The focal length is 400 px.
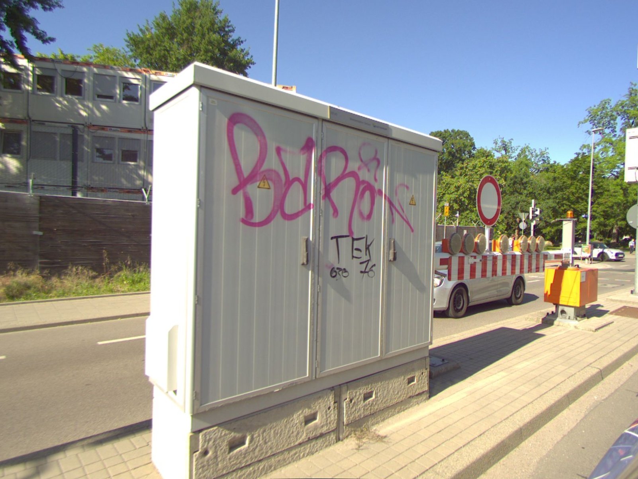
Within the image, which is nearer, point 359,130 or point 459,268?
point 359,130

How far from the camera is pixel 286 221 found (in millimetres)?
2337

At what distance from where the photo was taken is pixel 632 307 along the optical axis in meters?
7.58

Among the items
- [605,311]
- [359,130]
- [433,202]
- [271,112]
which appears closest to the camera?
[271,112]

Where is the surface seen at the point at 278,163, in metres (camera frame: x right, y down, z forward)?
(-0.24, -0.42, 2.27)

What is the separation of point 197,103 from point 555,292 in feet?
21.1

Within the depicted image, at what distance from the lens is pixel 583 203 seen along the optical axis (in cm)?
4606

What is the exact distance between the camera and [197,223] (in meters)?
2.00

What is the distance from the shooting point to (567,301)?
630 cm

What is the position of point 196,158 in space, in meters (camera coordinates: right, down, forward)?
(-0.61, -0.38, 1.95)

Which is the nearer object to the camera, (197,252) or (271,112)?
(197,252)

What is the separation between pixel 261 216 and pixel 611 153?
66153 mm

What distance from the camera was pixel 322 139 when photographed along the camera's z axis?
8.21 feet

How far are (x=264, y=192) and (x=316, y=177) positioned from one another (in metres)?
0.40

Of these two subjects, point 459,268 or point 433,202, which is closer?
point 433,202

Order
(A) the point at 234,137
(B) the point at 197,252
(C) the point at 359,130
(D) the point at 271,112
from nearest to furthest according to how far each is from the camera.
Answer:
(B) the point at 197,252 → (A) the point at 234,137 → (D) the point at 271,112 → (C) the point at 359,130

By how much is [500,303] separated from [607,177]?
5582 cm

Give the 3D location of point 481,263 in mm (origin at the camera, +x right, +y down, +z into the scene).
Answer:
(1828, 262, 4470)

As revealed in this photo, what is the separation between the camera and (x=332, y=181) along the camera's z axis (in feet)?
8.43

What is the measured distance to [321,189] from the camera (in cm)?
252

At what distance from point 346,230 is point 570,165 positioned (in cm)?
5659

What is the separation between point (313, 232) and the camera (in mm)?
2473

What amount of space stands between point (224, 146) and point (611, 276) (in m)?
18.7
